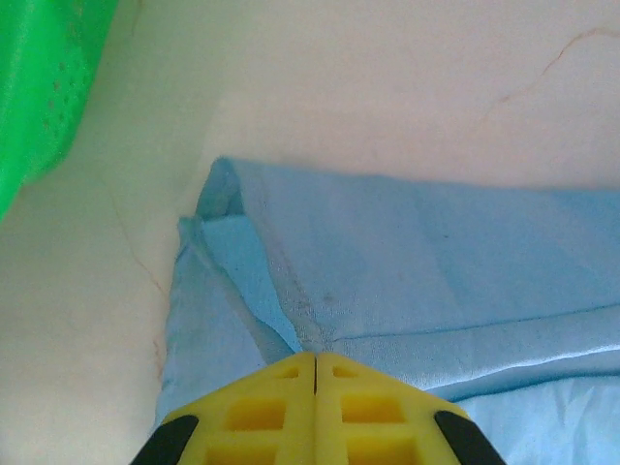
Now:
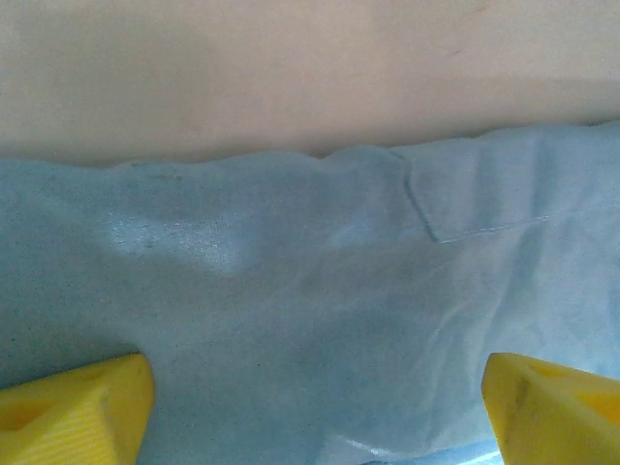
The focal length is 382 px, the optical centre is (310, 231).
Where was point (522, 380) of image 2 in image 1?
on the gripper
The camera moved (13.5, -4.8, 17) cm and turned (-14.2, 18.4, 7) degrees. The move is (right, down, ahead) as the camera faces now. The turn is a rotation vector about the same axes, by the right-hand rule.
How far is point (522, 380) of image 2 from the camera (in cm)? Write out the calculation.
Same point in image 1: it moves with the camera, so can't triangulate
Estimated depth ≈ 7.7 cm
